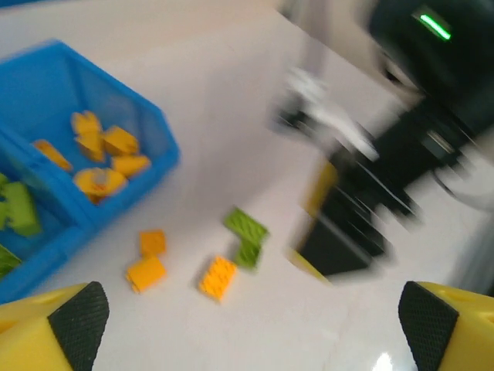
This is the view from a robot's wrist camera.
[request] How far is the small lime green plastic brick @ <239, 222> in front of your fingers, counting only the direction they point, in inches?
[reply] 12.1 in
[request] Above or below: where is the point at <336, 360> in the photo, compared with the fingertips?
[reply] Below
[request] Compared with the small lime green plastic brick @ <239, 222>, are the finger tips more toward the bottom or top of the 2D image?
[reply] Bottom
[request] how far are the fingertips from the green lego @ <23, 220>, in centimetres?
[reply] 37.8 cm
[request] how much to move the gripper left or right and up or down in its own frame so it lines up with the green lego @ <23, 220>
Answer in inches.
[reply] Left by 10.7 in and down by 4.8 in
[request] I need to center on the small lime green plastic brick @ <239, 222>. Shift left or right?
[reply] Left
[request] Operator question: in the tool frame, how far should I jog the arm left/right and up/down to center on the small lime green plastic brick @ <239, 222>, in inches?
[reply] Left by 0.6 in and down by 6.6 in
